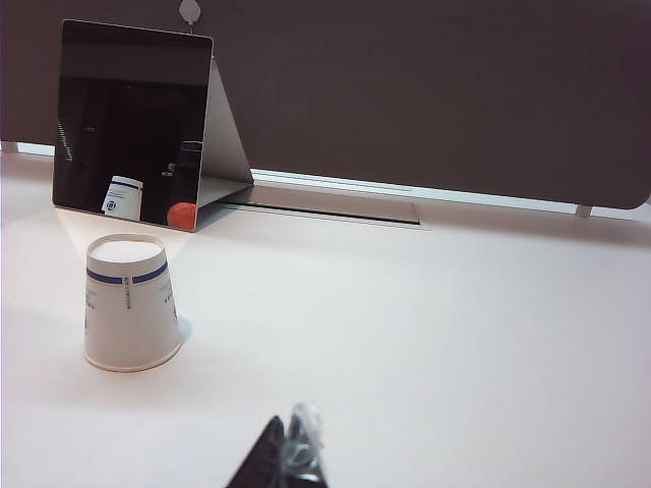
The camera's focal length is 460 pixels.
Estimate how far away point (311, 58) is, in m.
0.715
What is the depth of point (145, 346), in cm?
34.7
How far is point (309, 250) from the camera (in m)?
0.572
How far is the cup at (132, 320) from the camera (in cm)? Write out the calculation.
True size ≈ 10.3 cm
Endpoints: (132, 234), (132, 370)
Apparent size = 370 − 234 = 136 px
Depth = focal length × true size ÷ apparent size = 460 × 10.3 ÷ 136 = 34.8 cm
